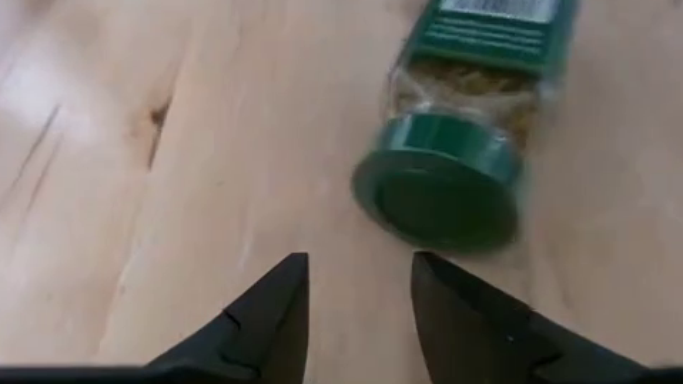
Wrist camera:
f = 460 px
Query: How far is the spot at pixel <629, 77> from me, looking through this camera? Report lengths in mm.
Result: 172 millimeters
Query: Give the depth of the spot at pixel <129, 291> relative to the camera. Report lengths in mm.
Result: 141 millimeters
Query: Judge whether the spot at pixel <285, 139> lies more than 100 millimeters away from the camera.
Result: Yes
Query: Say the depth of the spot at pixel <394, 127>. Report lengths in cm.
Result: 12.0 centimeters
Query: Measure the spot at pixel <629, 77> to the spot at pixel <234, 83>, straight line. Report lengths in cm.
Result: 14.9 centimeters
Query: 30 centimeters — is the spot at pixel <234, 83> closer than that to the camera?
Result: Yes
